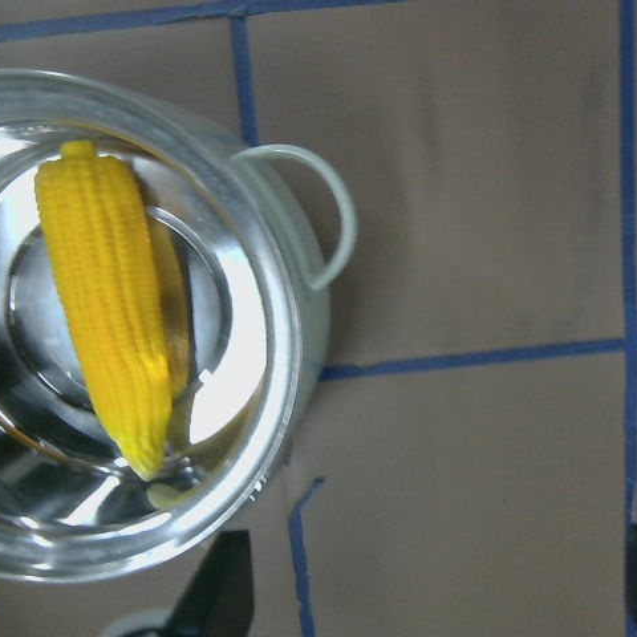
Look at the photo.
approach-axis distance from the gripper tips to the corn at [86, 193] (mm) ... 154
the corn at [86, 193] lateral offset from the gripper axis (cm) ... left by 16.2
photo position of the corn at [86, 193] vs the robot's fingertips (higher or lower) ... higher
